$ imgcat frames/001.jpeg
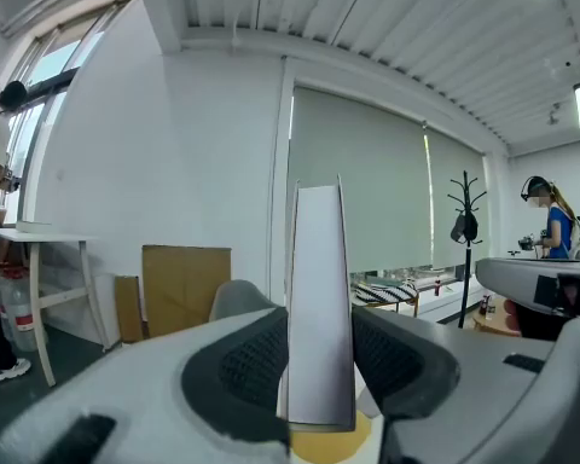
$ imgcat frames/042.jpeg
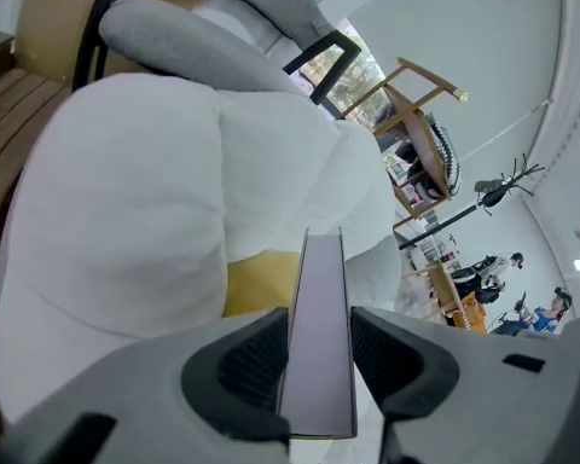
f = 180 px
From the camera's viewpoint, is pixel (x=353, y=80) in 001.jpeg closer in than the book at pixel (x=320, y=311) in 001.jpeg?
No.

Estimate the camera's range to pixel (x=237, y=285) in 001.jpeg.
Depth: 1.19 m.

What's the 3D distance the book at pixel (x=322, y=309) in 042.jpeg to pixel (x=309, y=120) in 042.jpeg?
That's roughly 0.26 m.

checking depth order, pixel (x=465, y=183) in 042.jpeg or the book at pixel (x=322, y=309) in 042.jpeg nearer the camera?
the book at pixel (x=322, y=309) in 042.jpeg

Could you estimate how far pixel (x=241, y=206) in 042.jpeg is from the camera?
Pixel (x=241, y=206) in 042.jpeg sits about 0.27 m away.

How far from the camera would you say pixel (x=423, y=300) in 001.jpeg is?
Its depth is about 1.64 m.

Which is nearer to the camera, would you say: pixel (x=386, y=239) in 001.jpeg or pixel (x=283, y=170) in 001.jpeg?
That's pixel (x=283, y=170) in 001.jpeg.

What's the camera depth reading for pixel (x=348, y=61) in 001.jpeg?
Around 1.27 m.

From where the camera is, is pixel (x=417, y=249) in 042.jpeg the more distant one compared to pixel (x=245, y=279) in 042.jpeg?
Yes.

